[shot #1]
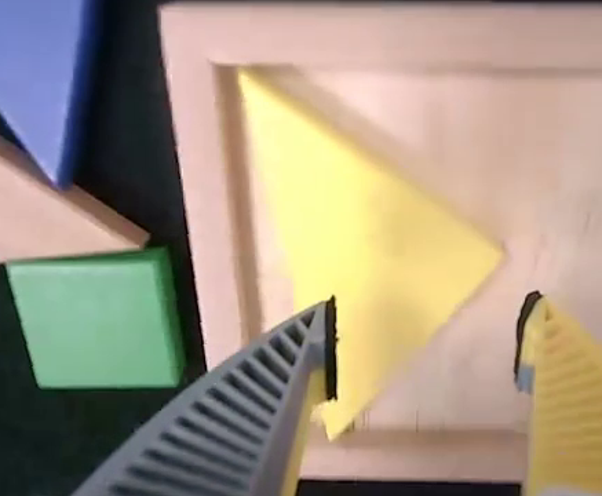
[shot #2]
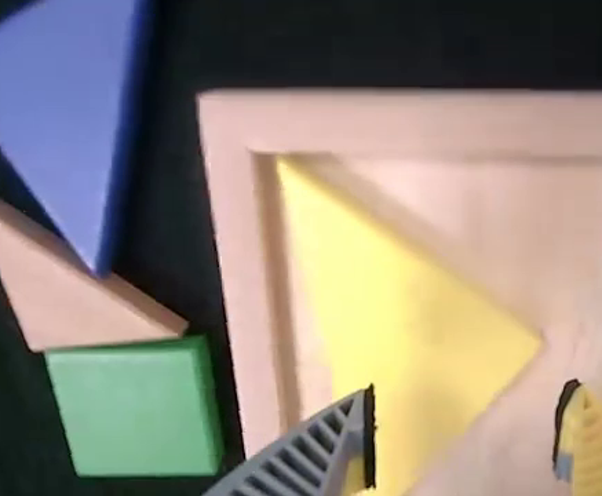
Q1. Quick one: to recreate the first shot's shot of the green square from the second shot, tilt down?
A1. yes

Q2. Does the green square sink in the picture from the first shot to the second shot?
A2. yes

